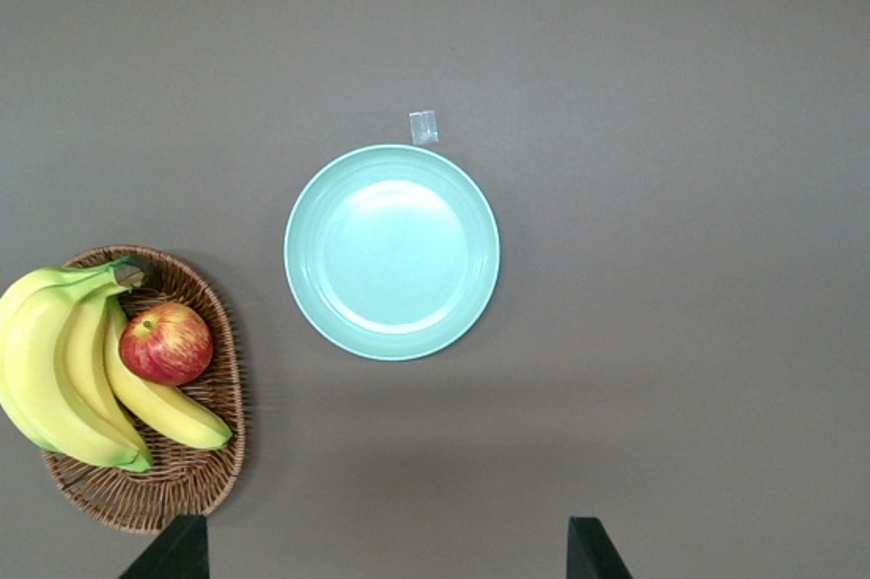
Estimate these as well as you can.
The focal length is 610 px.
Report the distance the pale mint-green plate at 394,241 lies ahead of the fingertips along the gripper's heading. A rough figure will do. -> 42 centimetres
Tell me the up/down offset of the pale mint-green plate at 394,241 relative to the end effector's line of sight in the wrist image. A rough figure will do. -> 8 centimetres up
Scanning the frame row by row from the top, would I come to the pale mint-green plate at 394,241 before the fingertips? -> yes
